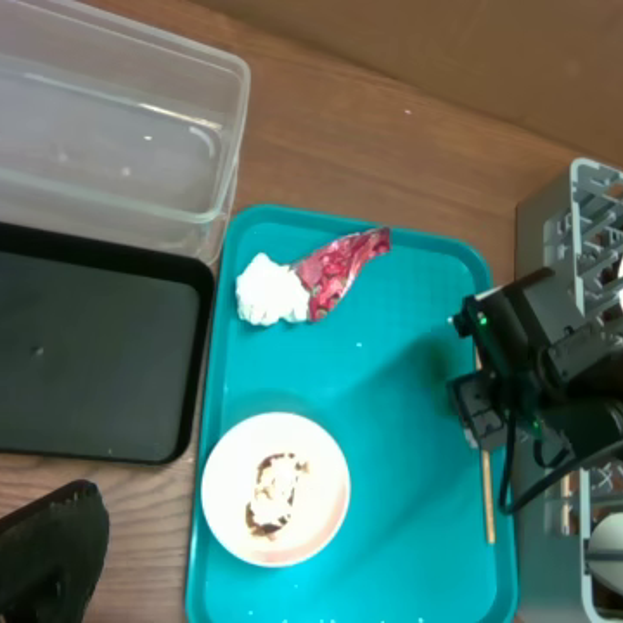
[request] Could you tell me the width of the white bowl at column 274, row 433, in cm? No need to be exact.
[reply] 12cm
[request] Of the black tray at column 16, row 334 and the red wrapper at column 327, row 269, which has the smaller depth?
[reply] the black tray
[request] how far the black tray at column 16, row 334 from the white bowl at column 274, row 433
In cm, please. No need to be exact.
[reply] 23cm
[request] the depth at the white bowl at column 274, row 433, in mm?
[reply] 490mm
